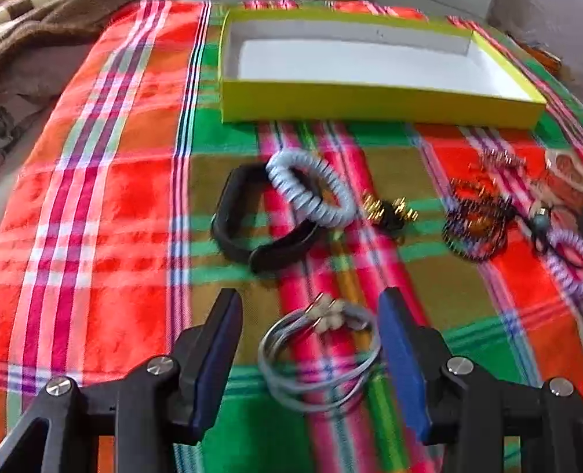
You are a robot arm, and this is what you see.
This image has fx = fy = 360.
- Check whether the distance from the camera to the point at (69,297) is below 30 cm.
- Yes
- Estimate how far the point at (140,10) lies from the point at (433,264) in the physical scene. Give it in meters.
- About 0.420 m
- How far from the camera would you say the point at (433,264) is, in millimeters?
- About 178 mm
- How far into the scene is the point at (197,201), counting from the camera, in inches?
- About 7.5 in
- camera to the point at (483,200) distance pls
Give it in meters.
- About 0.207 m
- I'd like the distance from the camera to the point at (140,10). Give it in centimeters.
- About 34.1 cm
